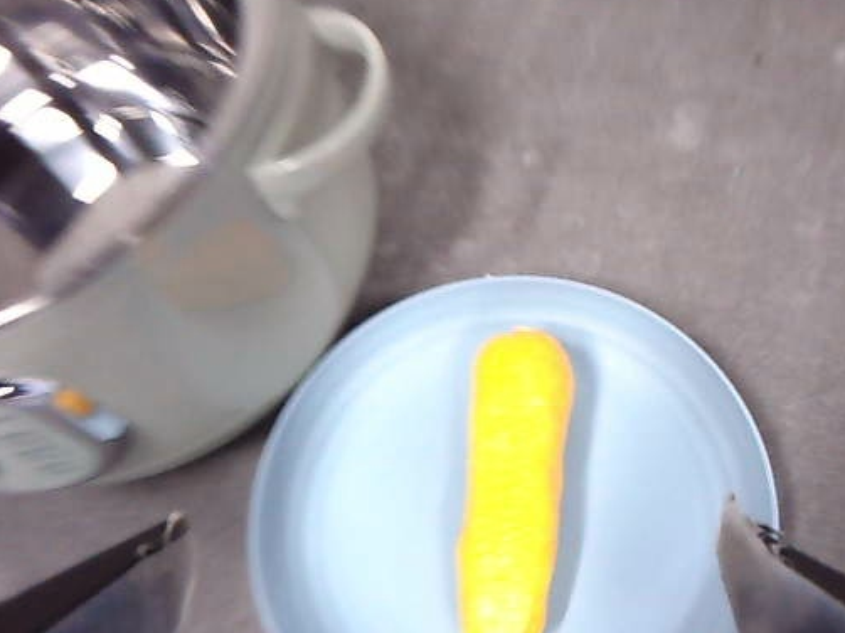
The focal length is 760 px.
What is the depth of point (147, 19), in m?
0.341
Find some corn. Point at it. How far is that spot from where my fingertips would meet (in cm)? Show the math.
Where the fingertips would meet: pixel (461, 536), depth ~ 13.4 cm
Corn: pixel (514, 495), depth ~ 27.4 cm
Forward = object depth - fingertip depth = 27.4 - 13.4 = 14.0 cm
Right of the fingertips ~ 1.9 cm
Down from the fingertips ~ 1.3 cm
Straight-line distance = sqrt(forward**2 + right**2 + down**2) = sqrt(14.0**2 + 1.9**2 + 1.3**2) = 14.2 cm
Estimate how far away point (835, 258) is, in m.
0.331
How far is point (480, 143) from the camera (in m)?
0.391
